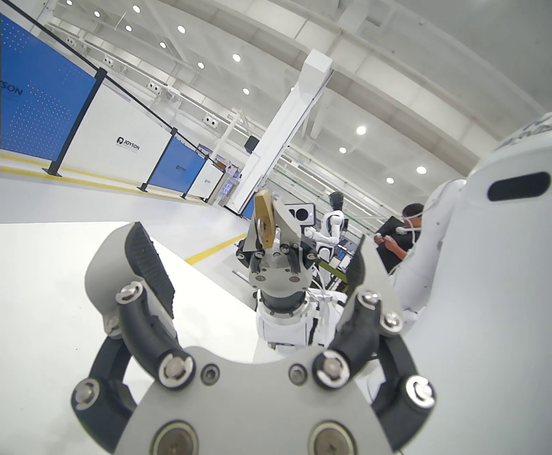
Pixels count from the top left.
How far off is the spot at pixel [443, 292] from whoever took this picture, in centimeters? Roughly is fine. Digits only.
23
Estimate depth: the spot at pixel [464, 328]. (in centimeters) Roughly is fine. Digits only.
18
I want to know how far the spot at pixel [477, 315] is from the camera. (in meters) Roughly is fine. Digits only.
0.18
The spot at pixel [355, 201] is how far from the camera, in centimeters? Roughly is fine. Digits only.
605
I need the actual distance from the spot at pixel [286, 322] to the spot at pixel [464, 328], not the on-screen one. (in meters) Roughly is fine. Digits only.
0.19
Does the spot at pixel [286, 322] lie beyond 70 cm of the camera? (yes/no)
No.
